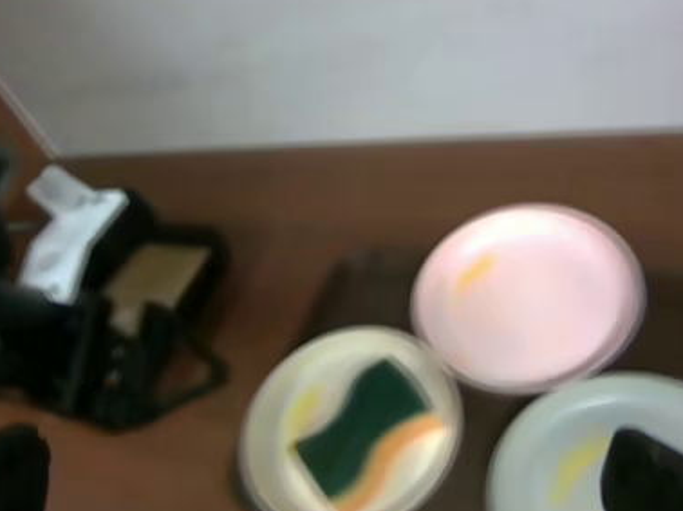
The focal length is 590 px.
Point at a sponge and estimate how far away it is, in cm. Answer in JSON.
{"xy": [349, 455], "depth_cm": 46.0}
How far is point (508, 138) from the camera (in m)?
0.71
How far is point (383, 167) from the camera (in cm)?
75.5
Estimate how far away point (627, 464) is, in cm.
8.7
